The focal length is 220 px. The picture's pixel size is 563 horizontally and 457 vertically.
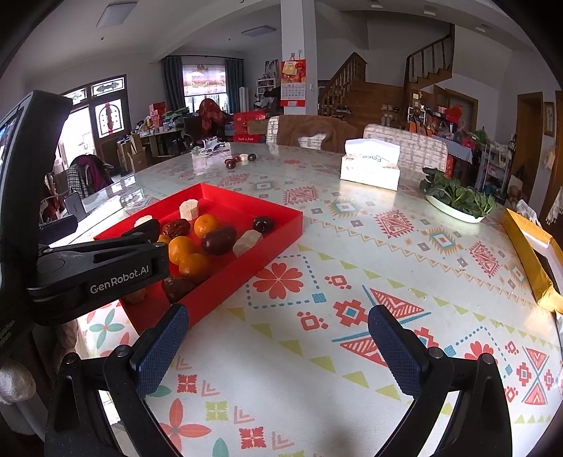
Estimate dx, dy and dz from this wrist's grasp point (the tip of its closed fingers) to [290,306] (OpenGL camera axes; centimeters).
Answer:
(1.1, -2.4, -7.4)

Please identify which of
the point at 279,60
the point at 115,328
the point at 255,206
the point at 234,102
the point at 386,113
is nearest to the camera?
the point at 115,328

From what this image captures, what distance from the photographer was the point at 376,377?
0.444ft

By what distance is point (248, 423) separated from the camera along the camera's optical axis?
0.112 meters

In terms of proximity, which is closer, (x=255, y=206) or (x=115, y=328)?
(x=115, y=328)

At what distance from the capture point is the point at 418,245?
273 millimetres

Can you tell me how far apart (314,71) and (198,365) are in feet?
10.246

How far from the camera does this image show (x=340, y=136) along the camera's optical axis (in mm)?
892

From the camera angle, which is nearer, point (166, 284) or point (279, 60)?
point (166, 284)

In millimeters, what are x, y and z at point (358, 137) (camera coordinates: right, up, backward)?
(375, 491, -871)

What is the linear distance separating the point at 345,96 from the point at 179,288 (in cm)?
454.5

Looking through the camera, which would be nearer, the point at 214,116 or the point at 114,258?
the point at 114,258

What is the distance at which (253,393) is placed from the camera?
0.132 m

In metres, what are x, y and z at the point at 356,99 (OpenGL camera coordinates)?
(1.499, 2.738, -3.265)

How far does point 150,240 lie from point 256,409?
0.140m

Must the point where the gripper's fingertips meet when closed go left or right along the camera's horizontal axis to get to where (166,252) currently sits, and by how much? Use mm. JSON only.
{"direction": "left", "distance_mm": 61}

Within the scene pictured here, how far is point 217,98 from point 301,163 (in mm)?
6673

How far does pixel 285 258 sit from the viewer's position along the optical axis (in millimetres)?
260

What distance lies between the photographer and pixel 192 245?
24.0 centimetres

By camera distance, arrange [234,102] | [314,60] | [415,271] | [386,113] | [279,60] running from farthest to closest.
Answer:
[234,102], [279,60], [386,113], [314,60], [415,271]

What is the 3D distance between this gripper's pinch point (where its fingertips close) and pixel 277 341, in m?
0.064

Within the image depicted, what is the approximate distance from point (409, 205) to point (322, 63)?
549.6 cm

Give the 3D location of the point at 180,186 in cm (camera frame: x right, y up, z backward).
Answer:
(-24.6, 14.3, -49.3)

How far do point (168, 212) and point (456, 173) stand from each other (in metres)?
3.561

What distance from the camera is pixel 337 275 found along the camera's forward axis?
0.768ft

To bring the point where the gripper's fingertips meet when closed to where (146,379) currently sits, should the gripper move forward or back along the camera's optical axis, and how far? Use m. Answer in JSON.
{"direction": "back", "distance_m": 0.073}

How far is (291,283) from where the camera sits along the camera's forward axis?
227mm
